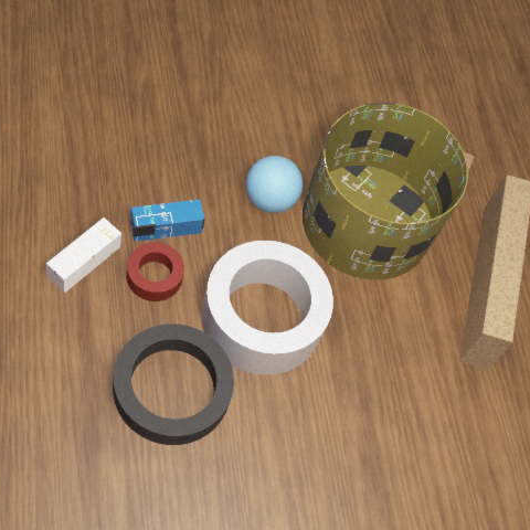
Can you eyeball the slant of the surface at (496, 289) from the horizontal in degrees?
2°

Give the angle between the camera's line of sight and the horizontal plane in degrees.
59°

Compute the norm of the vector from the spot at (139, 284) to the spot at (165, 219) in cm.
7.2 cm

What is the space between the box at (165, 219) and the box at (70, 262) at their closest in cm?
1.5 cm

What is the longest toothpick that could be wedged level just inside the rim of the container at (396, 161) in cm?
13.3 cm

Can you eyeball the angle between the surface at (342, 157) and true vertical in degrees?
1°

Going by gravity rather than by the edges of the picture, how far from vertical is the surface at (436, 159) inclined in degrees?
0°

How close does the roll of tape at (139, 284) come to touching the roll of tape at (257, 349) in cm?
2.6 cm

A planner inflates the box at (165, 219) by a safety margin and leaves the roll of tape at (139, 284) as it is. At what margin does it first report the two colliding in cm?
1.3 cm

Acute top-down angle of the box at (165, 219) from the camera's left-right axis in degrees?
14°

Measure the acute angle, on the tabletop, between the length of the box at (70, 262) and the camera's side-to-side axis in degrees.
48°

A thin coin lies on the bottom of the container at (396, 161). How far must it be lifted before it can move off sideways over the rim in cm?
10.1 cm

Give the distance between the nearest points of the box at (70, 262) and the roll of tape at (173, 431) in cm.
8.4 cm

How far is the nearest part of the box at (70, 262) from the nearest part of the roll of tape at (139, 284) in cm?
1.8 cm

